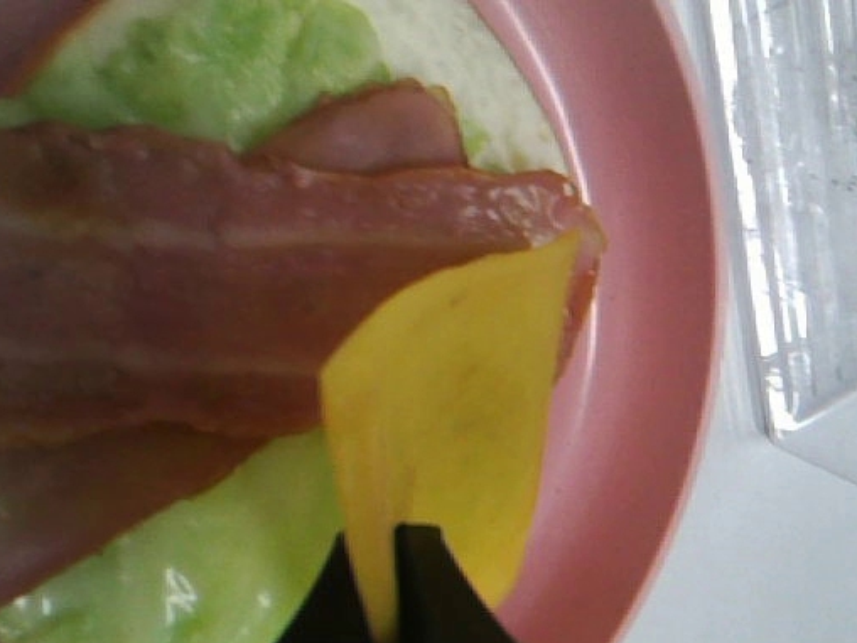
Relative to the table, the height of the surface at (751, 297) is 0.0 centimetres.
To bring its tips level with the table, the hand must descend 5.8 centimetres.
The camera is 15.7 centimetres above the table.
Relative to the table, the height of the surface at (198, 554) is 3.0 centimetres.
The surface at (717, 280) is 3.2 centimetres above the table.
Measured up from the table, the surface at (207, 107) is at 2.8 centimetres.
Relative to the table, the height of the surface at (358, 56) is 2.8 centimetres.
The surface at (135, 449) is 3.3 centimetres above the table.
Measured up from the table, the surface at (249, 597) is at 2.9 centimetres.
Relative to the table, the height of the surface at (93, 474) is 3.3 centimetres.
